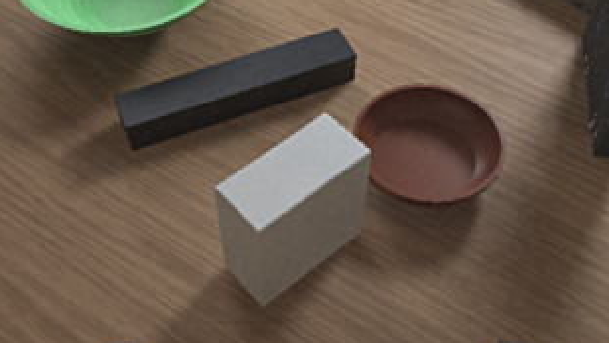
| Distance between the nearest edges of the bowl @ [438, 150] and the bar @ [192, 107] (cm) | 3.7 cm |
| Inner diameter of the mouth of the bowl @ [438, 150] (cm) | 8.6 cm |
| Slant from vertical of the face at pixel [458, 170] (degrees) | 90 deg |
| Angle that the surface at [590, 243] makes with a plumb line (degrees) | 90 deg |
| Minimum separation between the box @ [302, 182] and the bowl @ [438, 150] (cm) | 1.9 cm |
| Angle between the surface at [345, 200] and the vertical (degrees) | 0 deg |
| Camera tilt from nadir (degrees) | 37 deg |
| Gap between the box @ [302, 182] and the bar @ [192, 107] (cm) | 8.0 cm |
